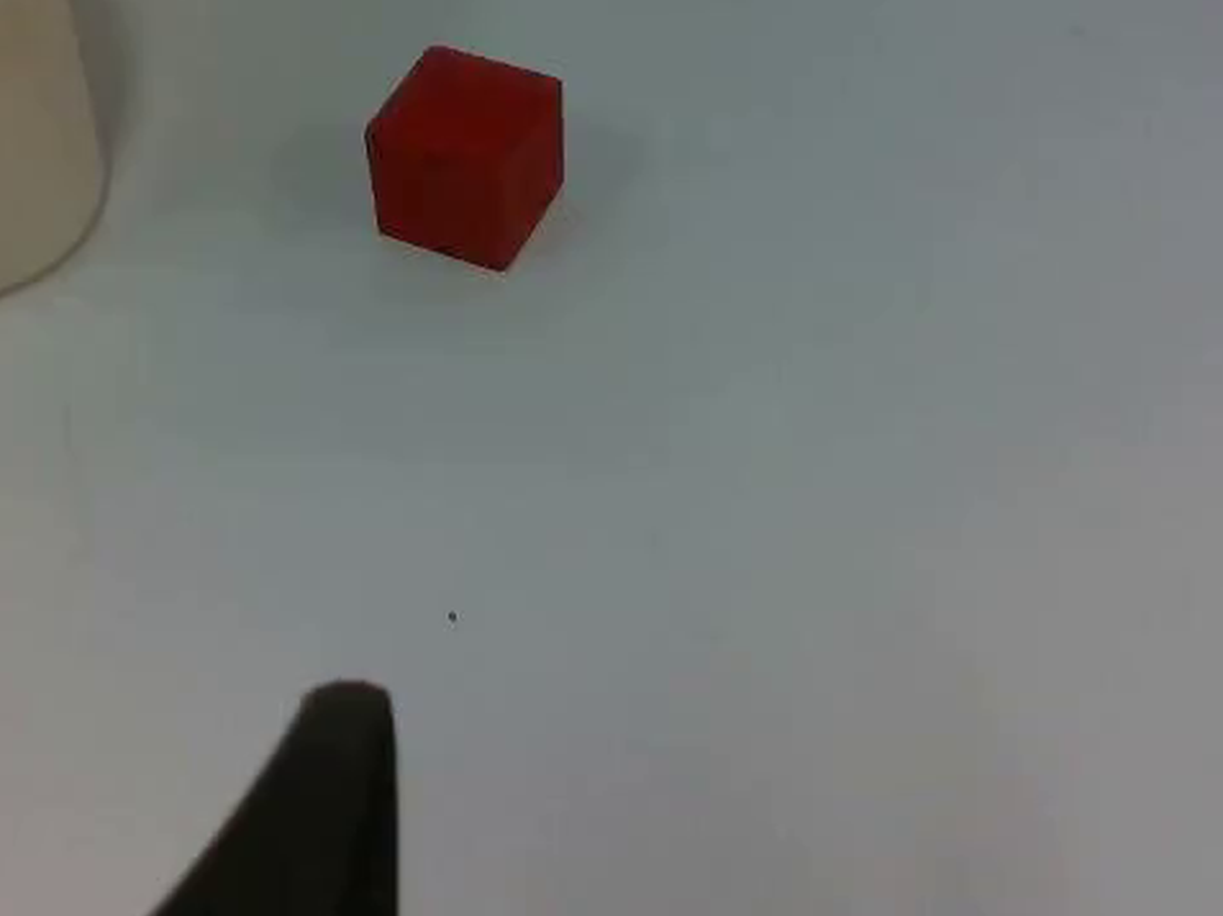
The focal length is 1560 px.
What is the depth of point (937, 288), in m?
0.51
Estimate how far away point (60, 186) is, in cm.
52.1
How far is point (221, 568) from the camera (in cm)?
45.5
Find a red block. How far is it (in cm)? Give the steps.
Position in the image: (467, 137)
Edge pixels: (434, 250), (494, 62)
Size in the image = √((494 - 434)² + (250 - 62)²) = 197 px
Actual size ≈ 6.6 cm
Distance = focal length × actual size / size in the image = 1560 × 6.6 / 197 = 52.3 cm
